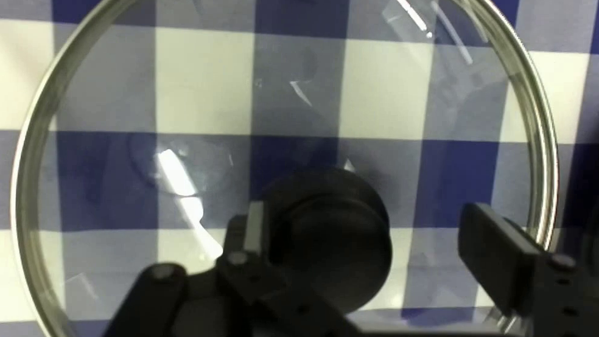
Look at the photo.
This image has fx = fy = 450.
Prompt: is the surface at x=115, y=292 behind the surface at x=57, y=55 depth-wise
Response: Yes

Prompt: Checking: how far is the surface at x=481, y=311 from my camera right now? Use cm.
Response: About 24.0 cm.

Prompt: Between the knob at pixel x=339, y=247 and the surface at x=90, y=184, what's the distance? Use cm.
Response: Just about 11.1 cm.

